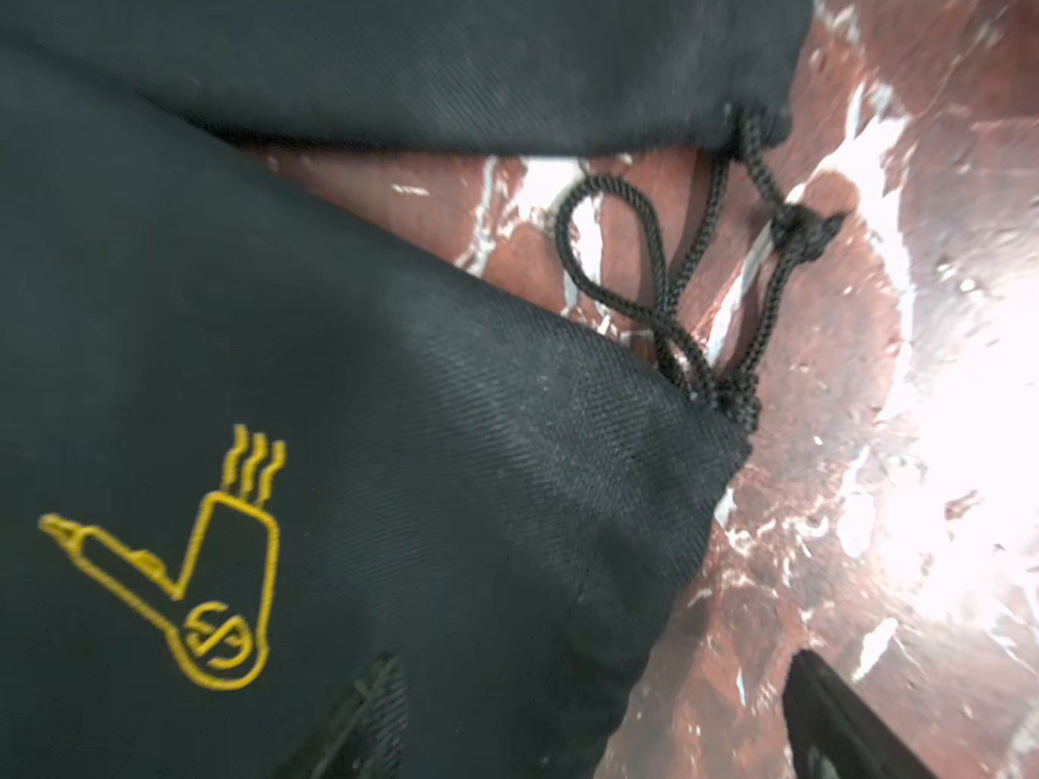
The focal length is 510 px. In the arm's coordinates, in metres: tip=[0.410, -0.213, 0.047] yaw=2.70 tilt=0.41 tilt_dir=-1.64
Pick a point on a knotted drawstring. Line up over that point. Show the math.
Knotted drawstring: pixel (666, 296)
Spot straight below the gripper: (607, 618)
Offset right in the picture ≈ 0.012 m
Offset up in the picture ≈ 0.066 m
Picture right, in the arm's axes = (cos(yaw), sin(yaw)) = (cos(2.70), sin(2.70)) = (-0.904, 0.427)
Picture up, in the arm's axes = (-sin(yaw), cos(yaw)) = (-0.427, -0.904)
Move = offset right × picture right + offset up × picture up = 0.012 × (-0.904, 0.427) + 0.066 × (-0.427, -0.904) = (-0.039, -0.055) m
Goal = tip + move = (0.410, -0.213) + (-0.039, -0.055) = (0.371, -0.268) m
Distance to move = √((-0.039)² + (-0.055)²) = 0.067 m
Already lined up (within 0.02 m)? 0.067 ≥ 0.02, so no
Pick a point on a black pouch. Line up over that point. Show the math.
Black pouch: pixel (182, 443)
Spot straight below the gripper: (607, 618)
Offset right in the picture ≈ -0.106 m
Offset up in the picture ≈ 0.033 m
Picture right, in the arm's axes = (cos(yaw), sin(yaw)) = (cos(2.70), sin(2.70)) = (-0.904, 0.427)
Picture up, in the arm's axes = (-sin(yaw), cos(yaw)) = (-0.427, -0.904)
Move = offset right × picture right + offset up × picture up = -0.106 × (-0.904, 0.427) + 0.033 × (-0.427, -0.904) = (0.082, -0.075) m
Goal = tip + move = (0.410, -0.213) + (0.082, -0.075) = (0.492, -0.288) m
Distance to move = √(0.082² + (-0.075)²) = 0.111 m
Already lined up (within 0.02 m)? 0.111 ≥ 0.02, so no
